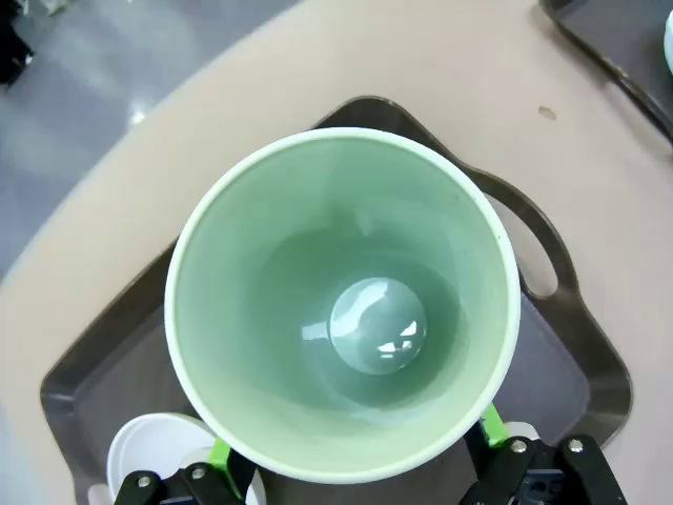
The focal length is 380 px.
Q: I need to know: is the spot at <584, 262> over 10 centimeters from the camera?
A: Yes.
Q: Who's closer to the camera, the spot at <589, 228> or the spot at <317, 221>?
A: The spot at <317, 221>.
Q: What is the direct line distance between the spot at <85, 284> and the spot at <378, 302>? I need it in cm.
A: 24.6 centimeters.
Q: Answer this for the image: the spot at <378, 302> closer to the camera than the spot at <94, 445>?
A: Yes.
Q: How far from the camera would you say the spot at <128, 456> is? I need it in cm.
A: 22.6 centimeters.
